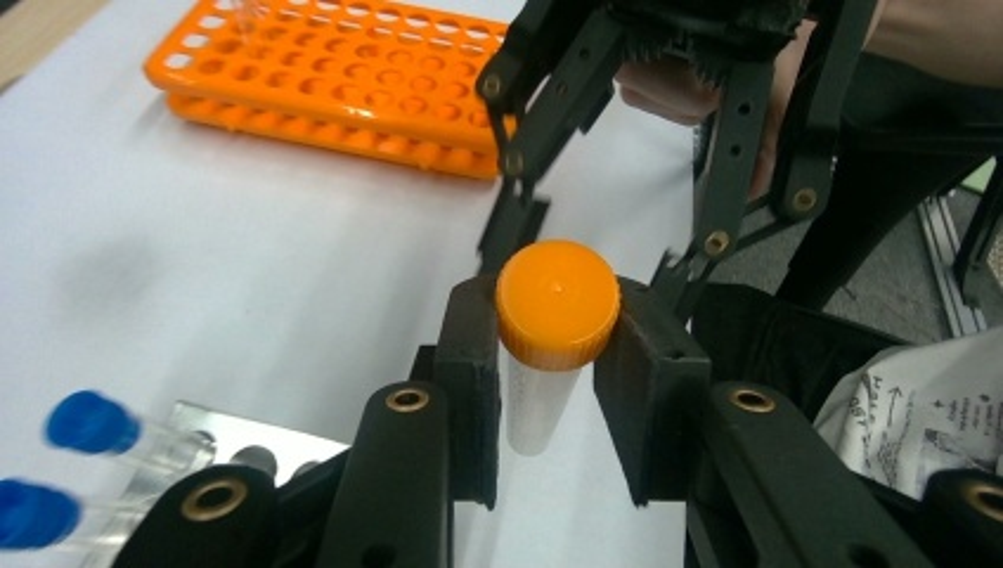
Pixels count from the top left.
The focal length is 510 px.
closer to camera (the orange rack @ (x=344, y=76) vs the orange cap @ (x=559, y=289)) = orange cap
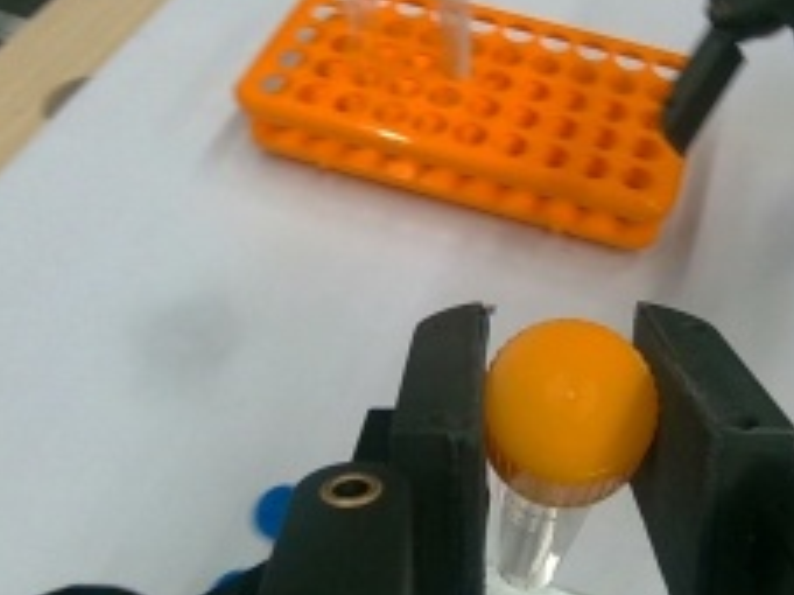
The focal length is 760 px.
closer to camera (the orange rack @ (x=529, y=141) vs the orange cap @ (x=568, y=383)) = orange cap
